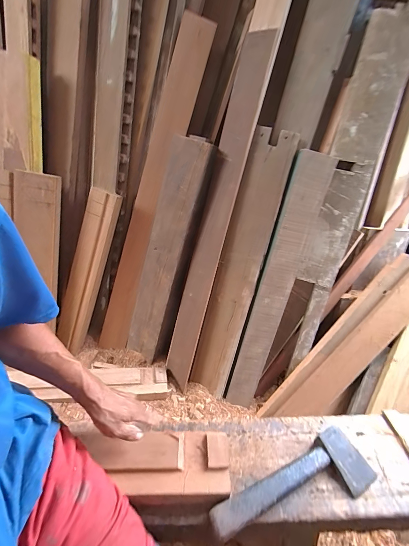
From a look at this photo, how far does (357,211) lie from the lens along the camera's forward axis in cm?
88.4

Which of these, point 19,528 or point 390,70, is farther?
point 390,70

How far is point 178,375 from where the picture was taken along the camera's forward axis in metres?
1.098

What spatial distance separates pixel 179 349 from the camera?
1.082 m

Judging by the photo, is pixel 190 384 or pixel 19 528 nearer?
pixel 19 528

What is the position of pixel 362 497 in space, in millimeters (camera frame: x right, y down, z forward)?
(297, 421, 538)

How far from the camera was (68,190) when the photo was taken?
94.9 centimetres

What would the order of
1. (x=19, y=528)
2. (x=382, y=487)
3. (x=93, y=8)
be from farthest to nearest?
(x=93, y=8) > (x=382, y=487) > (x=19, y=528)

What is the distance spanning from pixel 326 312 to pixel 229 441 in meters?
0.670

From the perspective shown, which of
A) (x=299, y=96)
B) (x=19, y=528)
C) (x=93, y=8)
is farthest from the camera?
(x=299, y=96)

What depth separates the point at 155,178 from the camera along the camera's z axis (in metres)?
0.901

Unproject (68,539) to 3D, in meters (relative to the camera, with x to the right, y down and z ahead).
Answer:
(-0.183, 0.358, 0.389)

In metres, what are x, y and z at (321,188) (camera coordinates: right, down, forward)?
(0.354, -0.257, 0.841)

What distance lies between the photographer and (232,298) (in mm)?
951

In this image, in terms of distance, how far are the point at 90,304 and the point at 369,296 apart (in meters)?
1.048

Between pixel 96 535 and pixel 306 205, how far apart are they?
33.97 inches

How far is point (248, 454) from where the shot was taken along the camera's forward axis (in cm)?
59.6

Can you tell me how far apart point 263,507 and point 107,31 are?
1.164 meters

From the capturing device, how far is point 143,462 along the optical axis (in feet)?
1.713

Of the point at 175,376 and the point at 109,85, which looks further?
the point at 175,376

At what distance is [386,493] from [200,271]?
0.691 meters

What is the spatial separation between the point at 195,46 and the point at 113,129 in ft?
1.249

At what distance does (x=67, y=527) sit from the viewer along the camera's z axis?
0.383m
